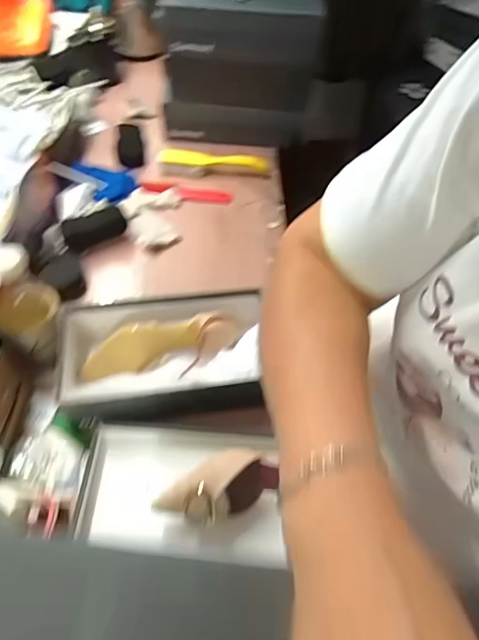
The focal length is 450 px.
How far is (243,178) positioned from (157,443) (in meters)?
0.595

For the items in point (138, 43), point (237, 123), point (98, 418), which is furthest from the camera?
point (138, 43)

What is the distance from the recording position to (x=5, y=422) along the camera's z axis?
624 millimetres

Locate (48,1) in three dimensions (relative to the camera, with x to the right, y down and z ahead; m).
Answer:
(-0.456, -0.761, 1.079)

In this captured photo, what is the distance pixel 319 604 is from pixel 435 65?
1.409 meters

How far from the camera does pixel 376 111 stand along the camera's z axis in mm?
1380

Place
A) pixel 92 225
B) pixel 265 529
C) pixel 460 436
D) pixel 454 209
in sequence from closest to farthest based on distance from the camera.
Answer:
pixel 454 209 → pixel 460 436 → pixel 265 529 → pixel 92 225

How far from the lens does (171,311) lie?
68.6cm

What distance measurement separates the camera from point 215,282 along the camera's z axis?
84.9cm

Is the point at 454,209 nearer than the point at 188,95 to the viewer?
Yes

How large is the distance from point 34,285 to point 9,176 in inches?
7.87

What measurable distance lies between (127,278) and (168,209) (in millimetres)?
171

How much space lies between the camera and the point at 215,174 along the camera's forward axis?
0.960 m

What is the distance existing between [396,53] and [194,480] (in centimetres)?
123.8

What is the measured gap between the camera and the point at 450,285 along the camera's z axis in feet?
0.820

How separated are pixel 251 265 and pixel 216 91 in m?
0.383

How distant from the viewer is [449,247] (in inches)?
10.26

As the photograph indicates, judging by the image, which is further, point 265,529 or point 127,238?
point 127,238

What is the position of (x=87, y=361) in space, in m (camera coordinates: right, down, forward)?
(-0.224, 0.060, 0.662)

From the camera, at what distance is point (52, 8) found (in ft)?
3.601

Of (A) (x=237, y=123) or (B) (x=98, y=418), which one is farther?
(A) (x=237, y=123)

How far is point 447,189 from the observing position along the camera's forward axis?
0.233 m

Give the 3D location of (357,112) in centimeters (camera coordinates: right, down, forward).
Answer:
(36.3, -64.1, 139.3)
